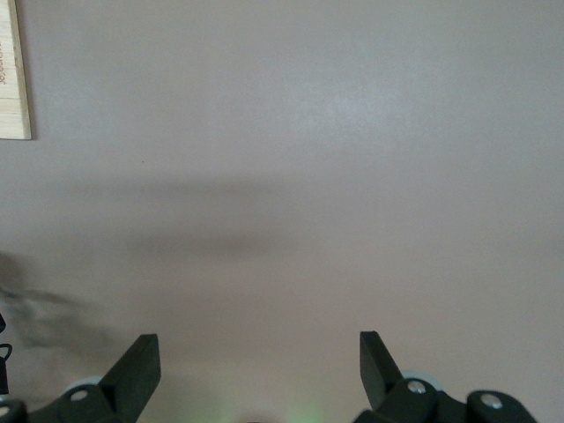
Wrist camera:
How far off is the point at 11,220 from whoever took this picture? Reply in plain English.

Looks like 59.9 cm.

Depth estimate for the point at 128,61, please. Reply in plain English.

About 53.9 cm from the camera.

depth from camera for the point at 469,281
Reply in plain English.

About 60.9 cm.

